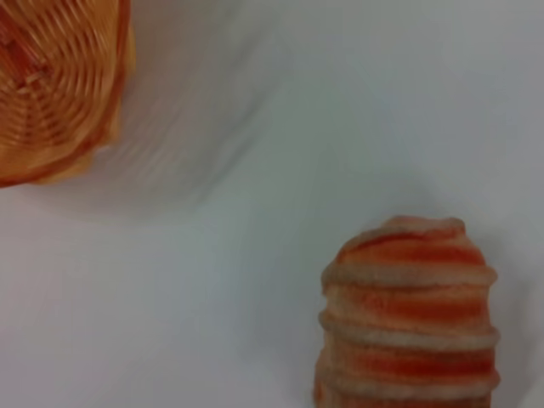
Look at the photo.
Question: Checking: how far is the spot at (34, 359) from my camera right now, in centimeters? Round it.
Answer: Roughly 22 centimeters from the viewpoint.

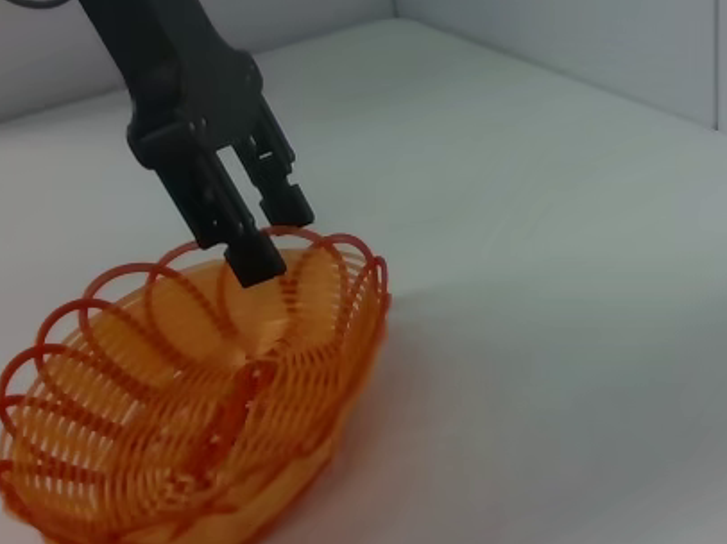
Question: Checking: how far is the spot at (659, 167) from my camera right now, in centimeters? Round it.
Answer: Roughly 58 centimeters from the viewpoint.

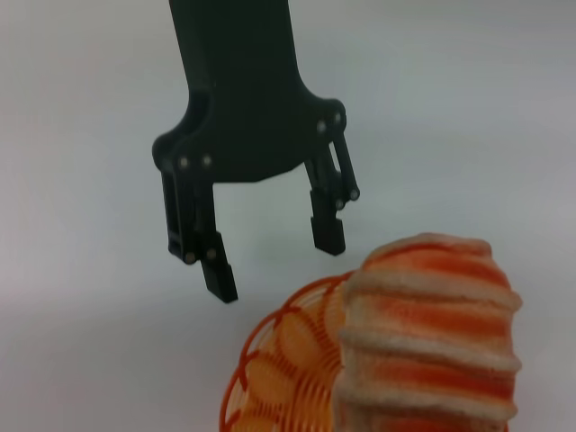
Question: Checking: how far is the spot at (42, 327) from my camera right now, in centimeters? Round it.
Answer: Roughly 30 centimeters from the viewpoint.

